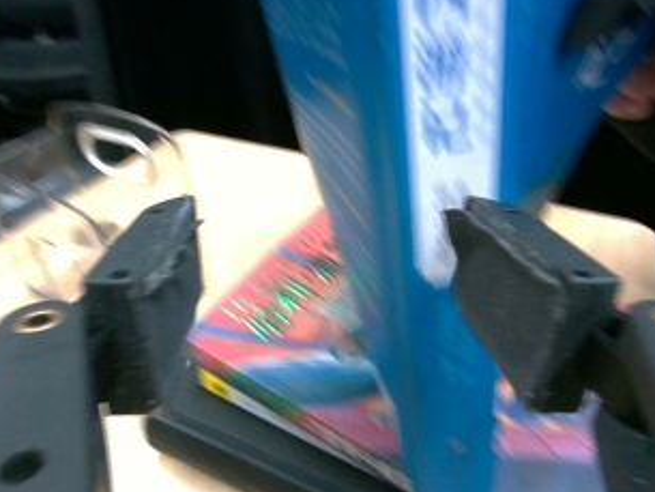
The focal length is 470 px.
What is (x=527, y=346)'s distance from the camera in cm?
7.8

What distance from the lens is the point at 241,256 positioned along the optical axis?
44.3 centimetres

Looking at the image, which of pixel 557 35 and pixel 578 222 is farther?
pixel 578 222

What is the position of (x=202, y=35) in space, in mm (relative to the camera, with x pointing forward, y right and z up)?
(1356, -371, 626)

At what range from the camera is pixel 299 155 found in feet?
2.008

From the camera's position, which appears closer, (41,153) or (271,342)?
(271,342)

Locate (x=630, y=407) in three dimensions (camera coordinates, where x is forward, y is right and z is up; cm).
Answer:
(6.6, 4.1, -2.2)

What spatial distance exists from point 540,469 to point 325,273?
0.160 m

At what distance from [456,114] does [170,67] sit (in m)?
1.532

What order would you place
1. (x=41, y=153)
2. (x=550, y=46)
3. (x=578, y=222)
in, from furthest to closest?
(x=578, y=222), (x=41, y=153), (x=550, y=46)

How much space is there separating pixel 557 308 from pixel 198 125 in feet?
5.356

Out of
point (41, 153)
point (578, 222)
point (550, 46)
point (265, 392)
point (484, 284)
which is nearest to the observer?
point (484, 284)

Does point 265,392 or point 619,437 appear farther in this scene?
point 265,392

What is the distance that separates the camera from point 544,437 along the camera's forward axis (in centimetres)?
23.0

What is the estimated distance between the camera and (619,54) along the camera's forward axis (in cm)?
18.7

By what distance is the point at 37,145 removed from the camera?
36.3 cm

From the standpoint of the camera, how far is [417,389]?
151mm

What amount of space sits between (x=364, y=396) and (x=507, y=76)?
17.0 centimetres

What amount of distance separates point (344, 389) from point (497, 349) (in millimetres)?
171

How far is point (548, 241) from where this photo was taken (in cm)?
8.1

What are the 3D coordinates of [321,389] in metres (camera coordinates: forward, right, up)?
(0.245, -0.004, -0.075)

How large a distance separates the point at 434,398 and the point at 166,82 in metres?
1.567

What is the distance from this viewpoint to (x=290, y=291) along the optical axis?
0.984 ft
